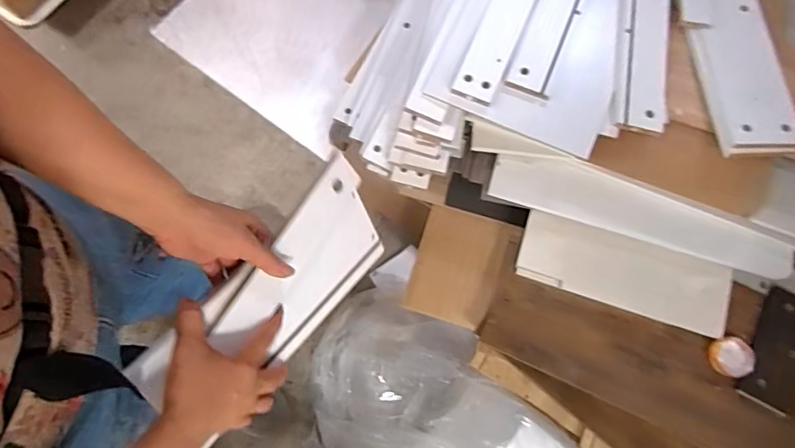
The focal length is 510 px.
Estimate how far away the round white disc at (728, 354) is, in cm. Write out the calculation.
Edge pixels: (708, 357), (755, 357)
True size ≈ 8.4 cm
Size in pixels = 755 - 708 = 47 px
Depth = focal length × true size / size in pixels = 510 × 8.4 / 47 = 91.1 cm
